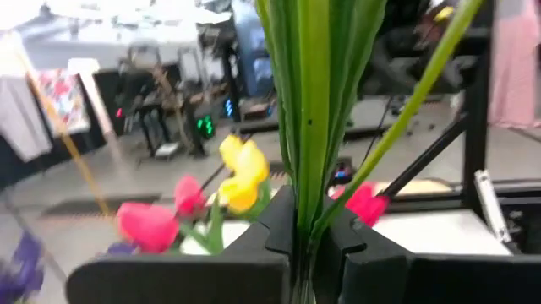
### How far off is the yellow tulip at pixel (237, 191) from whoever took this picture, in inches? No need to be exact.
11

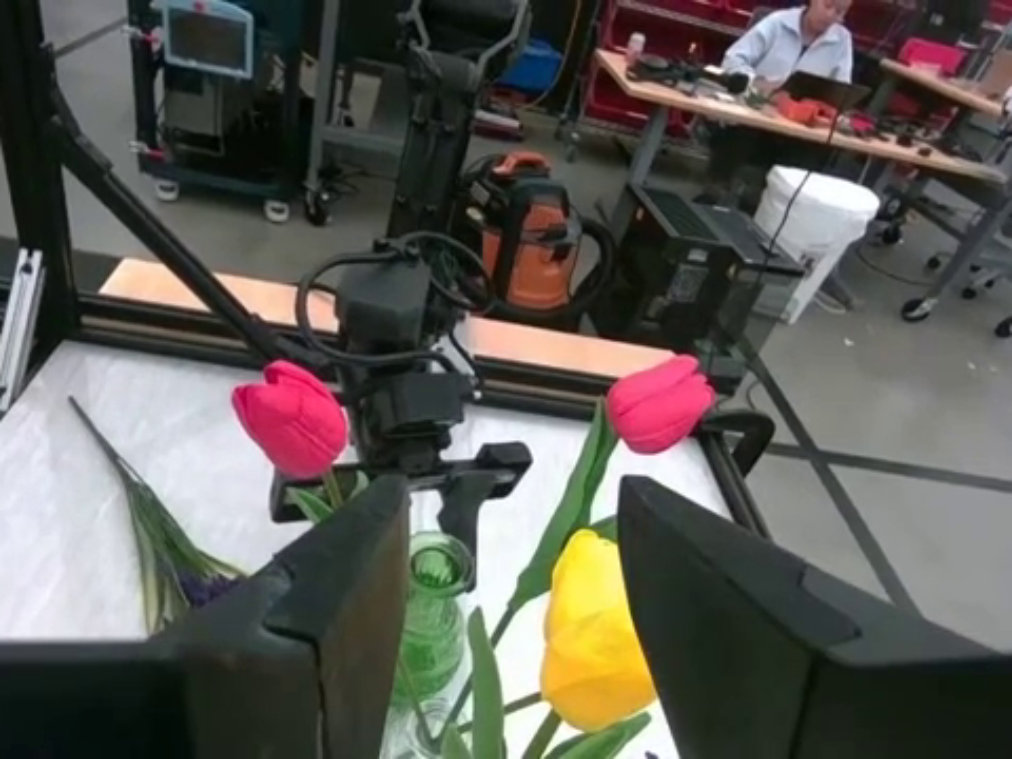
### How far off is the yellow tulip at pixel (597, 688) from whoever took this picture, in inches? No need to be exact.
8

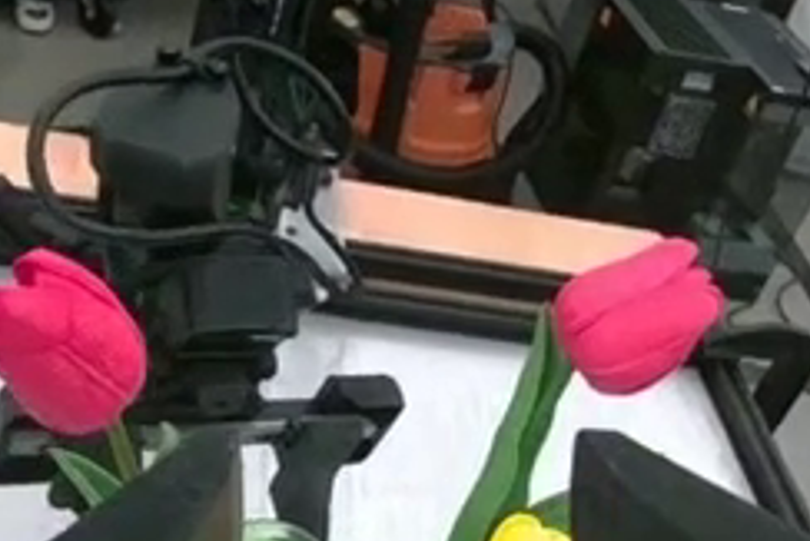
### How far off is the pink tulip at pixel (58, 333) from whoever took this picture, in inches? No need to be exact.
10

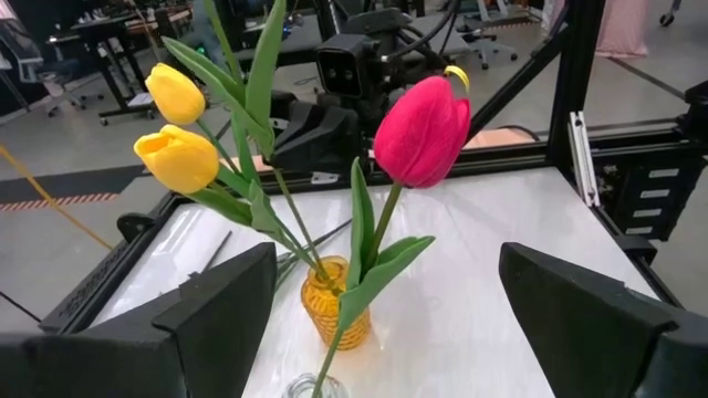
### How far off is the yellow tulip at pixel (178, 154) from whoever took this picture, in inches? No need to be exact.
7

